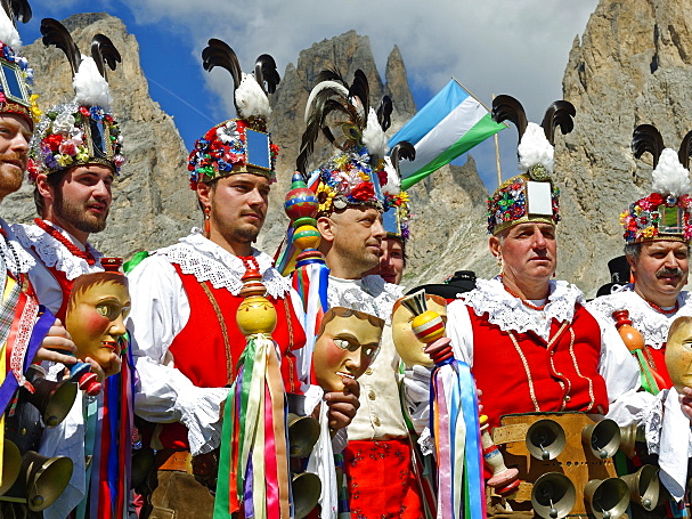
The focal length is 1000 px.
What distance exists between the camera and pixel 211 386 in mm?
3467

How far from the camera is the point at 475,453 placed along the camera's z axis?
3.73 metres

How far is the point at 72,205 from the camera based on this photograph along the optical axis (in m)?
4.24

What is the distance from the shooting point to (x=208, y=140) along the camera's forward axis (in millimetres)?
4032

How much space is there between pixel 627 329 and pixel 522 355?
74 centimetres

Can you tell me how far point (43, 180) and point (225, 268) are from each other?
1172 millimetres

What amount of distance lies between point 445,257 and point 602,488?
74052 millimetres

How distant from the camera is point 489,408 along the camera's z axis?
161 inches

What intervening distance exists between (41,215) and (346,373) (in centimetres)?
182

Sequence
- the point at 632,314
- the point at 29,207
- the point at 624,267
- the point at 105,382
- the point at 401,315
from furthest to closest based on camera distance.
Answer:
the point at 29,207
the point at 624,267
the point at 632,314
the point at 401,315
the point at 105,382

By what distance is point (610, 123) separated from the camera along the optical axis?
6825 cm

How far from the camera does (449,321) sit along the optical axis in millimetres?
4169

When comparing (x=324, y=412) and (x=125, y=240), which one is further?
(x=125, y=240)

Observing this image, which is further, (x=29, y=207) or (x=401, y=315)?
(x=29, y=207)

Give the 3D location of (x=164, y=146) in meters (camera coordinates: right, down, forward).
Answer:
(-14.53, -9.04, 79.41)

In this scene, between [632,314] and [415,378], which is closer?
[415,378]

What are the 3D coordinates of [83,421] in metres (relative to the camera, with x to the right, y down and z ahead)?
(-0.82, 0.51, 3.11)

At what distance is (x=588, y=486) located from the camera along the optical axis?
12.9ft

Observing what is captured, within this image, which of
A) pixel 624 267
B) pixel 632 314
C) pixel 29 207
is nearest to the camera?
pixel 632 314

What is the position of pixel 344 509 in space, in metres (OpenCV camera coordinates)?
(-0.01, 1.00, 4.01)

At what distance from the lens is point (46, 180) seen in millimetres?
4363

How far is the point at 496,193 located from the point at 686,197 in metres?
1.21

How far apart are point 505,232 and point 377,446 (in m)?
1.16
